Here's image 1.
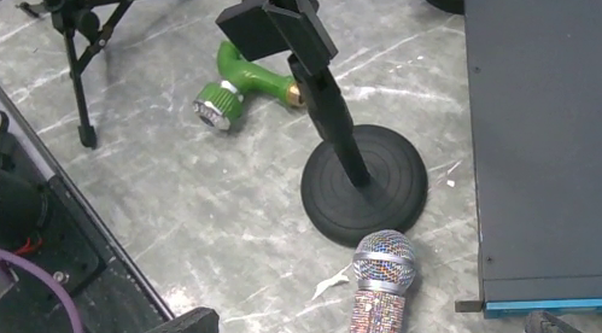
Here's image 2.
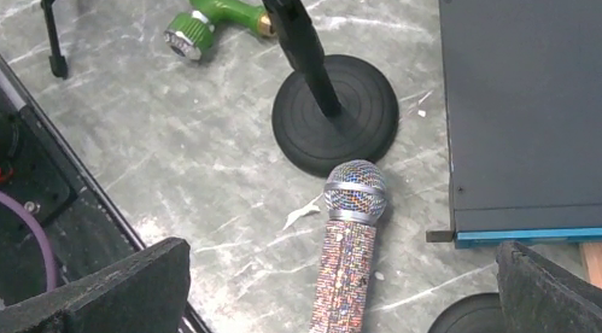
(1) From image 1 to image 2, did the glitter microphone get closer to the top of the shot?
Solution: Yes
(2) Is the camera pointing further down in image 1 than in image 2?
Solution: No
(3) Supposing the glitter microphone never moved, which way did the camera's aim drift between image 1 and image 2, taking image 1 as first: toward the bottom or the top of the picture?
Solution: The bottom
